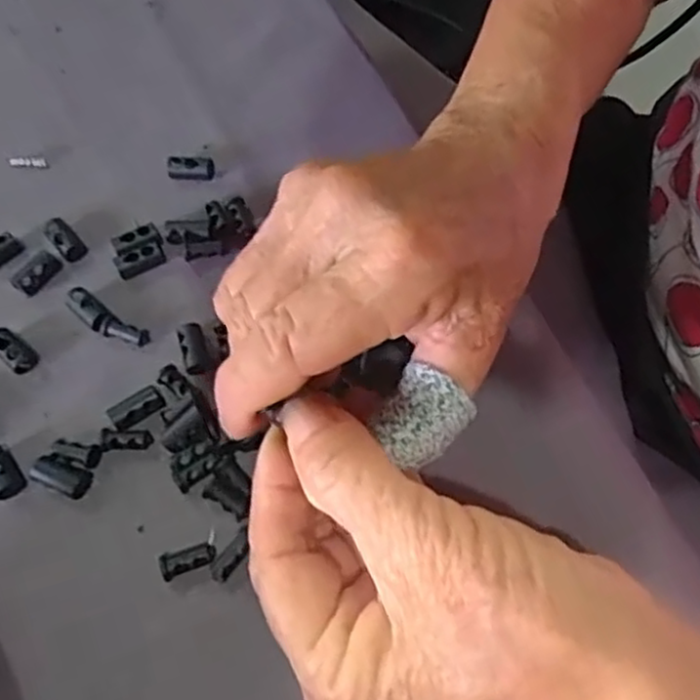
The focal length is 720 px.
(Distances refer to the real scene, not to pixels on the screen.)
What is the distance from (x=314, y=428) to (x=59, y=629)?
4.54 inches

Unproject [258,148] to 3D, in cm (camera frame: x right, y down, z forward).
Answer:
(-3.9, -8.9, 31.8)

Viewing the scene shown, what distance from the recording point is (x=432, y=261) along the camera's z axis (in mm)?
179

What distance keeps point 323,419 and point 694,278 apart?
22.1cm

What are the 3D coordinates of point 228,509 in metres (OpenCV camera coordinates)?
(-0.039, 0.053, 0.247)

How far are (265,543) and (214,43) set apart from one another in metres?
0.251

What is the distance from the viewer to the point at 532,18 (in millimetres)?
269

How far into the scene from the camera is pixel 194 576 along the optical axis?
24.1cm

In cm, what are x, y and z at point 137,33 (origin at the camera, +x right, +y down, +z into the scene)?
(-10.1, -15.3, 35.2)

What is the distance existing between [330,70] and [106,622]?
247 mm

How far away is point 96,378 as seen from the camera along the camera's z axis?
0.899ft

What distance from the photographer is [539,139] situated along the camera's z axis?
0.229 m

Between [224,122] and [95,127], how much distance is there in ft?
0.183

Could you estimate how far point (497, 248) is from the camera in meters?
0.201

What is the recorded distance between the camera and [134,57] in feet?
1.126

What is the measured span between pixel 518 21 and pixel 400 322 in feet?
0.515

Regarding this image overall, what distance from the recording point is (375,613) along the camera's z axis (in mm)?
181

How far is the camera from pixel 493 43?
271 mm
